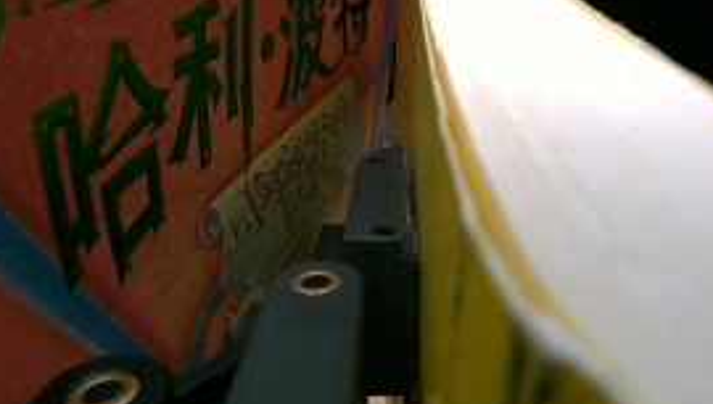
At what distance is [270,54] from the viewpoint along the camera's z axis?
0.361 ft

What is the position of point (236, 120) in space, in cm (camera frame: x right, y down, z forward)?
(-2.1, -1.4, 10.3)

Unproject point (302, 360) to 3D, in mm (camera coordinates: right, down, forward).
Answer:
(-6, 18, 64)

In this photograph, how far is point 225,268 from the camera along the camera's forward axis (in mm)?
108

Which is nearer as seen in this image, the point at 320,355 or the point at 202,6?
the point at 320,355

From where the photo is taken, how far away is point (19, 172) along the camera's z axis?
0.214 feet

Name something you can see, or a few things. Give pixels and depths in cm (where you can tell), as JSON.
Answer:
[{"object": "yellow-edged book", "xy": [648, 223]}, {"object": "red-covered book", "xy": [54, 159], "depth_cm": 6.9}]

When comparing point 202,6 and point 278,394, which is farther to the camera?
point 202,6

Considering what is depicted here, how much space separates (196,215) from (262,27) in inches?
1.41

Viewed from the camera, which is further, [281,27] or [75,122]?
[281,27]

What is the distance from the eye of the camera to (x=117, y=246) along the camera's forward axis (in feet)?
0.27

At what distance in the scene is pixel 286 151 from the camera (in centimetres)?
12.4

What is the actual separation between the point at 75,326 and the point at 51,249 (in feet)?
0.04

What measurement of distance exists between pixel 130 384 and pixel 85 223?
23mm

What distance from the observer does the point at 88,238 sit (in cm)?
7.6

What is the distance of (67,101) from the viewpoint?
0.227 ft

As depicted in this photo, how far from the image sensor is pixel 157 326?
0.09 metres
